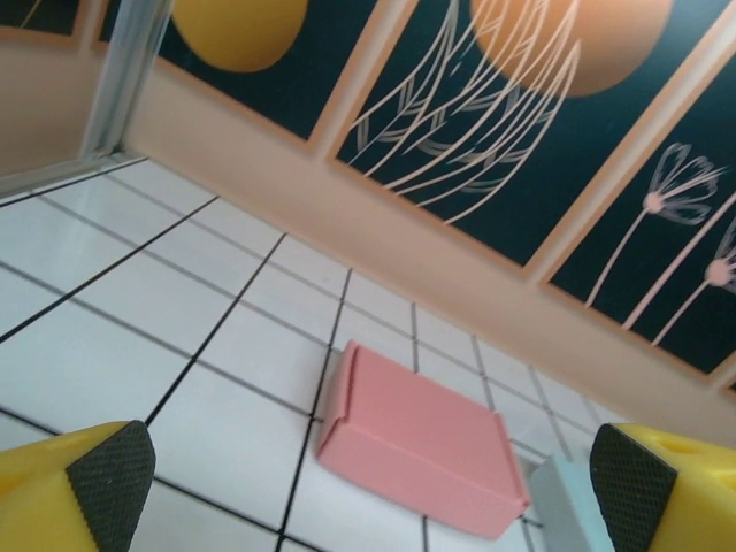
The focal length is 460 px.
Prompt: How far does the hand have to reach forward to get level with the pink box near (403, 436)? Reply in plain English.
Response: Along the tool axis, the pink box near (403, 436) sits beyond the tool tip by 16.8 centimetres.

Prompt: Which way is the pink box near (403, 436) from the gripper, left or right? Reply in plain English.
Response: Measured against the claw, the pink box near (403, 436) lies right.

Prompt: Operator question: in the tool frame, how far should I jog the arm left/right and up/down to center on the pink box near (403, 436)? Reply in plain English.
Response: To line the gripper up with the pink box near (403, 436) in its own frame, it should move 2.4 centimetres to the right and 16.8 centimetres down.

